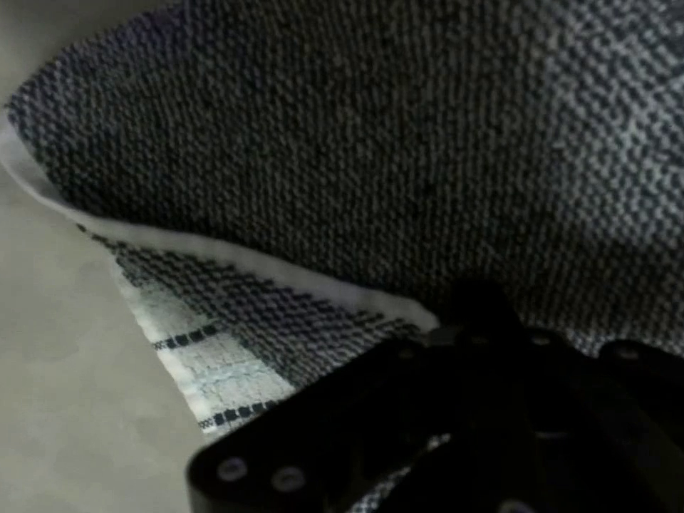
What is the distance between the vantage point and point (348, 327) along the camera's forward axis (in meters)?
0.173

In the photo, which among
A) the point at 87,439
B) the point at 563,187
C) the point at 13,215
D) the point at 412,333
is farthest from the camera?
the point at 87,439

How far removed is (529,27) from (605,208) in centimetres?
5.1

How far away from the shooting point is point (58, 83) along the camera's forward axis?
171 millimetres

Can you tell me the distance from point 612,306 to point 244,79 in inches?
5.07

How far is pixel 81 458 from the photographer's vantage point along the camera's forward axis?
0.930 ft

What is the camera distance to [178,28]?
159 mm

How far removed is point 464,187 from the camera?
15.1 cm

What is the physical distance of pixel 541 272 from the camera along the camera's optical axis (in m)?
0.153

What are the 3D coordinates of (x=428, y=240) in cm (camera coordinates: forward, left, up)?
(16.3, -2.7, 0.5)

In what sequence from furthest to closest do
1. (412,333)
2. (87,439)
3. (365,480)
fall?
(87,439), (412,333), (365,480)

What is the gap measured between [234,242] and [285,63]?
0.060 metres

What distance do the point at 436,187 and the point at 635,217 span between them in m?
0.055

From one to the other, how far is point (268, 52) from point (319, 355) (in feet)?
0.317

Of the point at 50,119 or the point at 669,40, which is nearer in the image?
the point at 669,40

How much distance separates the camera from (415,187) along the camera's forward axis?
0.158m

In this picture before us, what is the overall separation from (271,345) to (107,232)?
64mm

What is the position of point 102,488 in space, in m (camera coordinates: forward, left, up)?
(0.290, 0.126, -0.124)

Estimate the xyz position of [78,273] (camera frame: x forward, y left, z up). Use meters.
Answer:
(0.235, 0.112, -0.008)

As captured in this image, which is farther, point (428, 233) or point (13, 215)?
point (13, 215)

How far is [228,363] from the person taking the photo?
20.6cm

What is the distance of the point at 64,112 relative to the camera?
0.563ft

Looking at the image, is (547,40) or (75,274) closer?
(547,40)
